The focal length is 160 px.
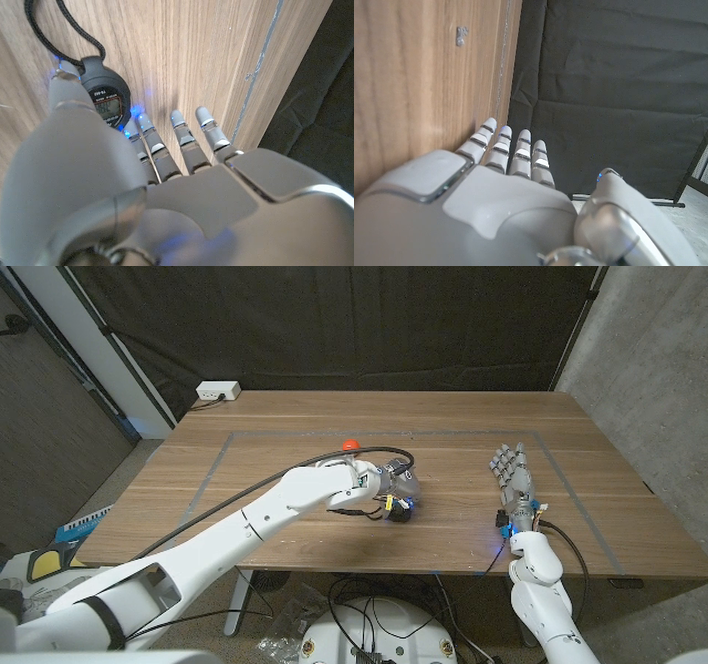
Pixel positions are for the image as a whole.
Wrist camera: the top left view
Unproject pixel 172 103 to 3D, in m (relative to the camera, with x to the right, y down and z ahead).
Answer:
(-0.007, -0.037, 0.225)

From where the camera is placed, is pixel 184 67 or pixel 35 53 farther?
pixel 184 67

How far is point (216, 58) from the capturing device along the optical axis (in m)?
0.24

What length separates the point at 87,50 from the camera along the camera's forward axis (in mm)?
124

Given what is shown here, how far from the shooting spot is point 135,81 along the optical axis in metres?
0.17

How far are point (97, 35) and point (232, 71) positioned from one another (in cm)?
22.7

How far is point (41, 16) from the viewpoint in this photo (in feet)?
0.32

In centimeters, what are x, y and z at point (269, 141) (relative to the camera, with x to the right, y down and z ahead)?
(34.6, 3.1, 68.8)

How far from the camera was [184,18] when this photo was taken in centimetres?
17.5

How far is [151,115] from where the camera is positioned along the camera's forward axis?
0.684 ft

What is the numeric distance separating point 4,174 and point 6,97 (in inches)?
2.47

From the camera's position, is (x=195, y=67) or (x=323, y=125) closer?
(x=195, y=67)

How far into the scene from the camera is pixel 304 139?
605 millimetres

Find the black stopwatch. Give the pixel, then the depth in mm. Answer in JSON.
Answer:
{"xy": [107, 95], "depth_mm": 126}

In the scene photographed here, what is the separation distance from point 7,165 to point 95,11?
0.13m

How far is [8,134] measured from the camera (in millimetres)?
109

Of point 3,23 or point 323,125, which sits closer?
point 3,23

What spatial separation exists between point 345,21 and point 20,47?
614 millimetres
